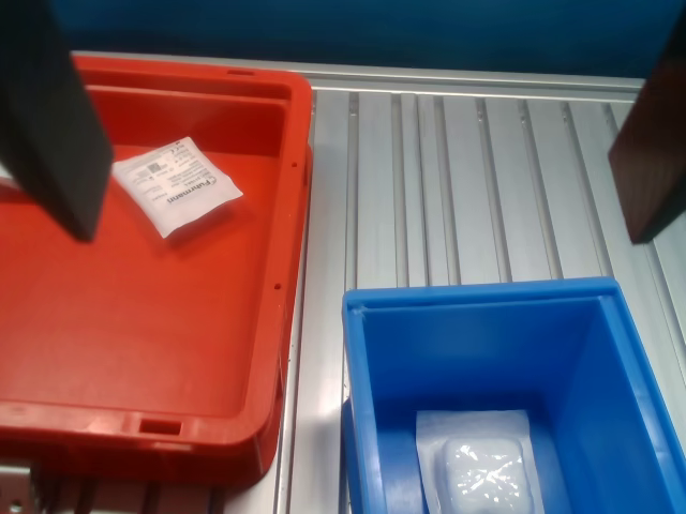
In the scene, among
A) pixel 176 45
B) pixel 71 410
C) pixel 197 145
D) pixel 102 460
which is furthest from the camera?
pixel 176 45

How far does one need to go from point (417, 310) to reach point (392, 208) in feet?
0.68

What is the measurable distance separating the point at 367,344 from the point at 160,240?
0.718ft

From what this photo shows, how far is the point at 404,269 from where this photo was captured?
51.1 cm

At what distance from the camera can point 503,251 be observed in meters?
0.53

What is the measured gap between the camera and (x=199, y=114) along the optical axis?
0.53 m

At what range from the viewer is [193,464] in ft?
1.23

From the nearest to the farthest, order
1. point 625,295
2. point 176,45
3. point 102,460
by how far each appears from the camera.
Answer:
point 102,460, point 625,295, point 176,45

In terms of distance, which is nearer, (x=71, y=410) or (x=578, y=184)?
(x=71, y=410)

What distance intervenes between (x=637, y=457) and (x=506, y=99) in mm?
392

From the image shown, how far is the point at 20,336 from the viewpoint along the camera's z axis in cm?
45.6

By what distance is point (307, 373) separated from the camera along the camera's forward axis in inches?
17.92

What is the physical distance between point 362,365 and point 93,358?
218 mm

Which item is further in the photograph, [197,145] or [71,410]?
[197,145]

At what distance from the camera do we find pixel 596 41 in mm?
669

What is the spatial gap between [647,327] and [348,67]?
35.9 centimetres

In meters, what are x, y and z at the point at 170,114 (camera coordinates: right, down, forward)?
(-0.141, -0.111, 0.536)

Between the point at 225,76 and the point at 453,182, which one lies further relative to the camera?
the point at 453,182

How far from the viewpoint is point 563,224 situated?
0.55 metres

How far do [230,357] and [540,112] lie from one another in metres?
0.37

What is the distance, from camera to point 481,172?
574mm

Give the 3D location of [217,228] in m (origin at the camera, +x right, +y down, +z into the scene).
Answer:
(-0.100, -0.017, 0.519)

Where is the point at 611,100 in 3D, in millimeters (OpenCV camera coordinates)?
(259, -145, 636)
